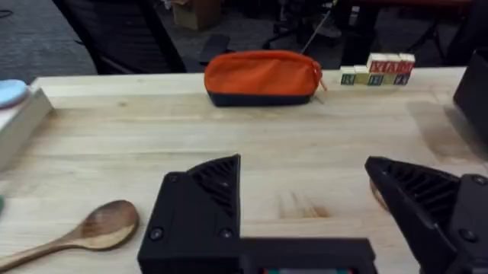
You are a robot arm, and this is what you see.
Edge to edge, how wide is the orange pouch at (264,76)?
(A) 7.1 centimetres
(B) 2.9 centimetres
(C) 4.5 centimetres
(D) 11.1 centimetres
(D)
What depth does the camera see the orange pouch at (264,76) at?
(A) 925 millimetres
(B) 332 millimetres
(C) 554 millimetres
(C)
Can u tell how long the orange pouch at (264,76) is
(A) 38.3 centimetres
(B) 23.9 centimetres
(B)
